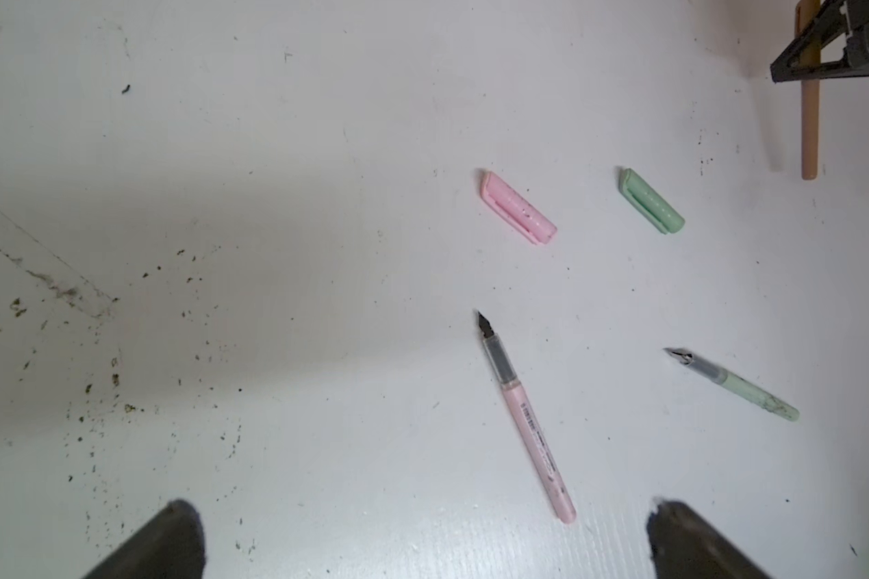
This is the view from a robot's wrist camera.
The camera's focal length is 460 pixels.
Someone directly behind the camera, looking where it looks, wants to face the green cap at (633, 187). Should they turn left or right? right
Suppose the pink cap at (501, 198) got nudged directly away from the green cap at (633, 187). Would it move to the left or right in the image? left
